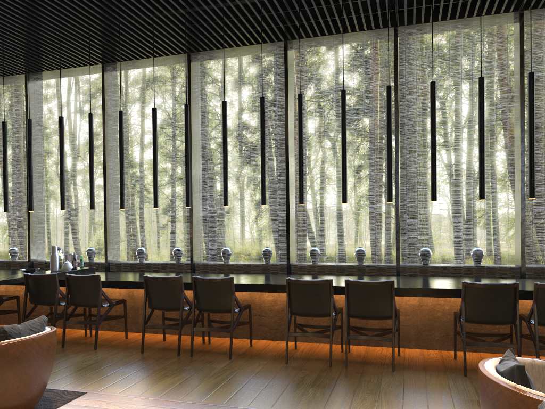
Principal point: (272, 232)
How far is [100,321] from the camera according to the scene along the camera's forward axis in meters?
5.25

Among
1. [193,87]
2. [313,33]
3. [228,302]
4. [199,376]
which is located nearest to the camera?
[199,376]

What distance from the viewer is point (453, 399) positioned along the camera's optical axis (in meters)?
3.57

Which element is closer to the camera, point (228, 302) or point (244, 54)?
point (228, 302)

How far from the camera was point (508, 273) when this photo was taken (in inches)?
233

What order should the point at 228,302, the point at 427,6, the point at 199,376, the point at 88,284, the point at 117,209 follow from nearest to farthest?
the point at 199,376
the point at 228,302
the point at 88,284
the point at 427,6
the point at 117,209

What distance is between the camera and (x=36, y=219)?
7.95 m

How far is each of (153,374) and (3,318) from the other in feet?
11.6

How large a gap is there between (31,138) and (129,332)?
9.82ft

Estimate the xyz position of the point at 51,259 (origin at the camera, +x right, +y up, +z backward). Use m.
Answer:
(-2.99, -0.36, -6.39)

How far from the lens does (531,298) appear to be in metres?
4.42

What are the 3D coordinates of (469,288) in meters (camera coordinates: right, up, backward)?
(1.74, -0.49, -4.17)

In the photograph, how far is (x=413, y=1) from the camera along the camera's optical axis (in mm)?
5499

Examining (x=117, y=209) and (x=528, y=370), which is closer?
(x=528, y=370)

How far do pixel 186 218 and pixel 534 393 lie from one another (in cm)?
2003

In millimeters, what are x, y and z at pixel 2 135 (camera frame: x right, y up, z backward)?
(-3758, 1357, -6568)

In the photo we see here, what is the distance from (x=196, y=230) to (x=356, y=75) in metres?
14.3

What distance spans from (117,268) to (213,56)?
362cm

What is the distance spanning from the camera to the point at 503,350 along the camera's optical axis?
4802 mm

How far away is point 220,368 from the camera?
4.43 metres

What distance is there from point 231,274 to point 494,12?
468 centimetres

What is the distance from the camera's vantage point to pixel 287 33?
6365 millimetres

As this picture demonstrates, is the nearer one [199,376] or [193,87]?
[199,376]
